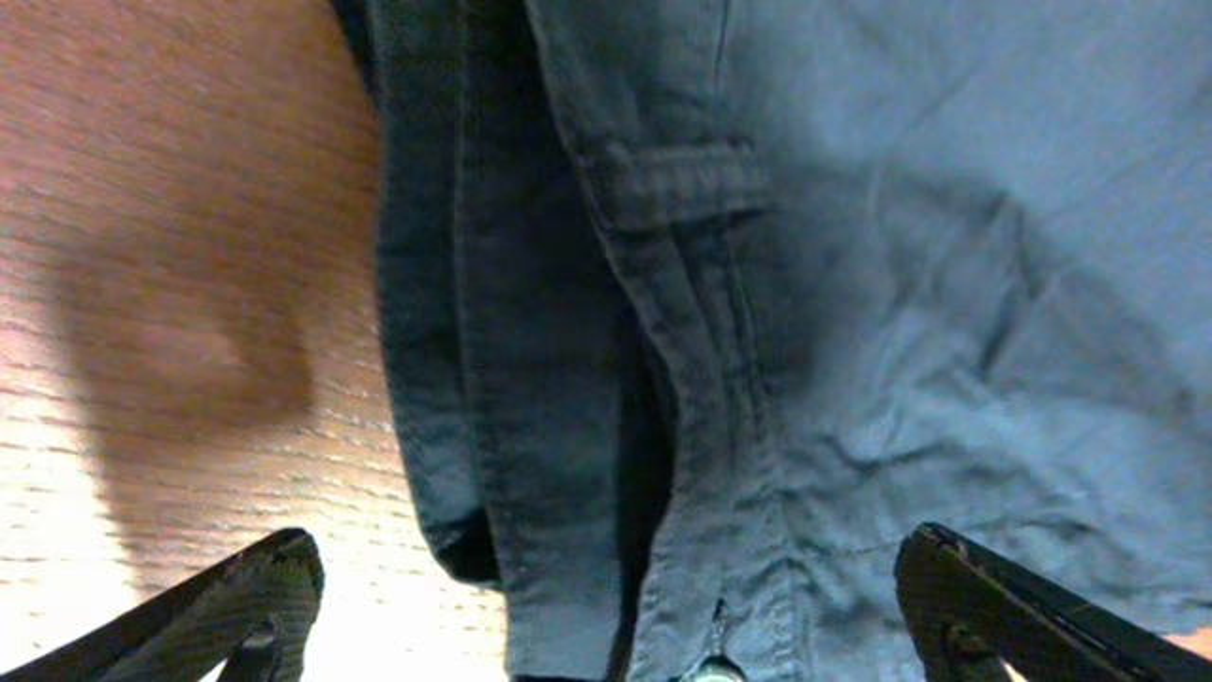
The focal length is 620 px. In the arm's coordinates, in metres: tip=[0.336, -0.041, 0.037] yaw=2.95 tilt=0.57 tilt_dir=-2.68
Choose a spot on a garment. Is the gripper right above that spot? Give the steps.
Garment: at (798, 235)
Where the gripper would land: (518, 478)
Gap right in the image ≈ 0.078 m
Gap up in the image ≈ 0.054 m
Image right, in the arm's axes = (cos(yaw), sin(yaw)) = (cos(2.95), sin(2.95)) = (-0.982, 0.190)
Image up, in the arm's axes = (-sin(yaw), cos(yaw)) = (-0.190, -0.982)
Move = gap right * image right + gap up * image up = 0.078 * (-0.982, 0.190) + 0.054 * (-0.190, -0.982) = (-0.087, -0.038) m
New position = tip + move = (0.336, -0.041) + (-0.087, -0.038) = (0.249, -0.079) m
Distance to move = sqrt((-0.087)^2 + (-0.038)^2) = 0.095 m
Lined up (within 0.02 m)? 0.095 >= 0.02, so no
